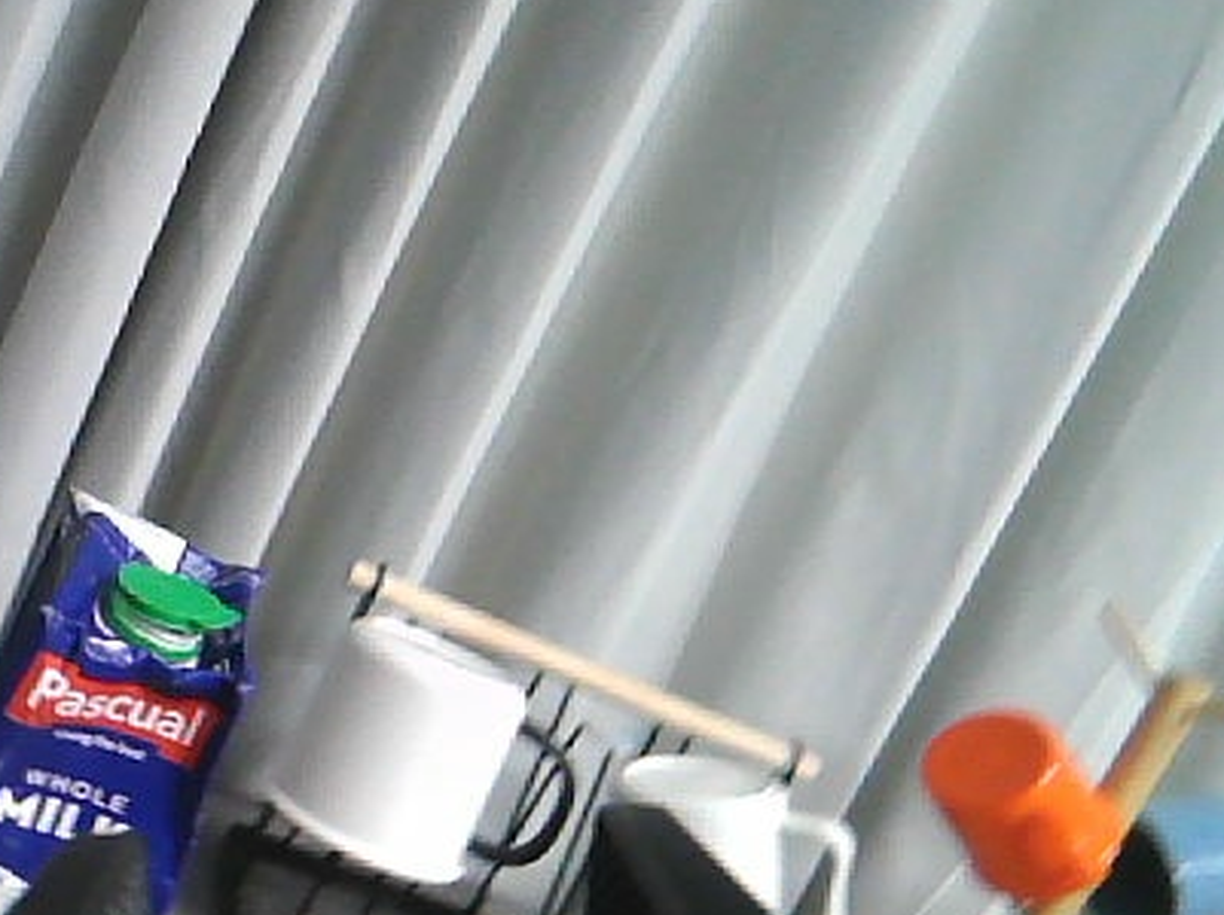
- grip width for the cup seen at (x=1042, y=831): 67 millimetres
